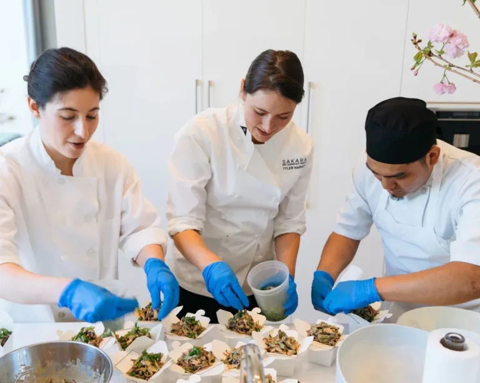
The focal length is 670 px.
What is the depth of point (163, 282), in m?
1.634
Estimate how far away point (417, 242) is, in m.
1.757
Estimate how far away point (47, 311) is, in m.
1.691
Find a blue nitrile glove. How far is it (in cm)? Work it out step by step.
Location: (94, 302)
Edges: (60, 295), (134, 310)
Span in pixels = √((134 - 60)² + (310 - 295)²) = 76 px
Real span ≈ 16.8 cm
Distance = focal length · real span / span in pixels = 670 · 16.8 / 76 = 148.1 cm
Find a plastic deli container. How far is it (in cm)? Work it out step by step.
Location: (270, 288)
Edges: (266, 261), (275, 321)
Span in pixels = √((275 - 266)² + (321 - 261)²) = 61 px
Real span ≈ 15.5 cm
Distance = focal length · real span / span in pixels = 670 · 15.5 / 61 = 170.2 cm
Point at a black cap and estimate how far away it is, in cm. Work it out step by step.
Location: (400, 130)
Edges: (367, 144), (435, 116)
Span in pixels = √((435 - 367)² + (144 - 116)²) = 74 px
Real span ≈ 17.6 cm
Distance = focal length · real span / span in pixels = 670 · 17.6 / 74 = 159.4 cm
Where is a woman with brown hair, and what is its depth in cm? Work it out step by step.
Location: (240, 188)
Edges: (208, 315), (275, 52)
Span in pixels = √((275 - 208)² + (315 - 52)²) = 271 px
Real span ≈ 77.2 cm
Distance = focal length · real span / span in pixels = 670 · 77.2 / 271 = 190.9 cm
